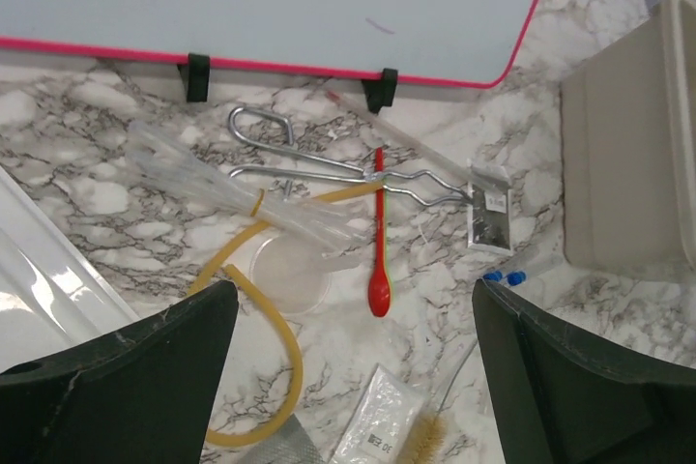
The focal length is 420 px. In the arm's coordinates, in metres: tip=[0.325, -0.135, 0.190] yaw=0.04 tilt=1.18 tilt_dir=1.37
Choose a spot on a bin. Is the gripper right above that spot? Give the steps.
Bin: pixel (640, 174)
Spot straight below the gripper: (242, 315)
Gap right in the image ≈ 0.348 m
Gap up in the image ≈ 0.138 m
Image right, in the arm's axes = (cos(yaw), sin(yaw)) = (cos(0.04), sin(0.04)) = (0.999, 0.040)
Image up, in the arm's axes = (-sin(yaw), cos(yaw)) = (-0.040, 0.999)
Move = gap right × image right + gap up × image up = 0.348 × (0.999, 0.040) + 0.138 × (-0.040, 0.999) = (0.342, 0.152) m
Target = tip + move = (0.325, -0.135) + (0.342, 0.152) = (0.667, 0.017) m
Length of the move = √(0.342² + 0.152²) = 0.374 m
Lined up (within 0.02 m)? 0.374 ≥ 0.02, so no
